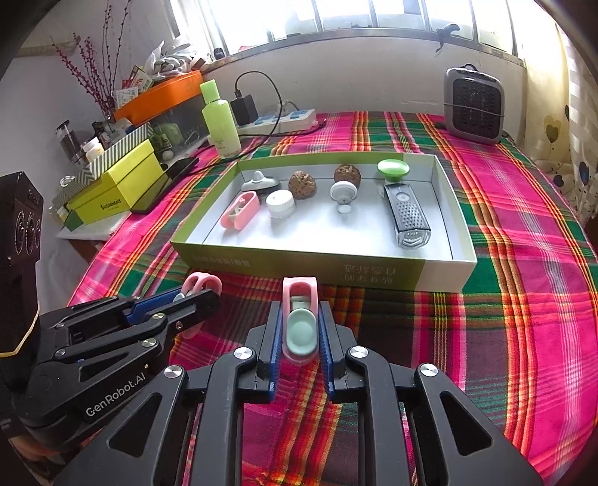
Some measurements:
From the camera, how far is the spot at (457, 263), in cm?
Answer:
~11.4 cm
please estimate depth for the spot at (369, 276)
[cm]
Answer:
~14.6 cm
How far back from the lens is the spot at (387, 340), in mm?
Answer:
~129 mm
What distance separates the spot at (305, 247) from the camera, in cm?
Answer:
~19.7 cm
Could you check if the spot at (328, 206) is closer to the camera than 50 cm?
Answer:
yes
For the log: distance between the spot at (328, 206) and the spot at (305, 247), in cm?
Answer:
~5.7 cm
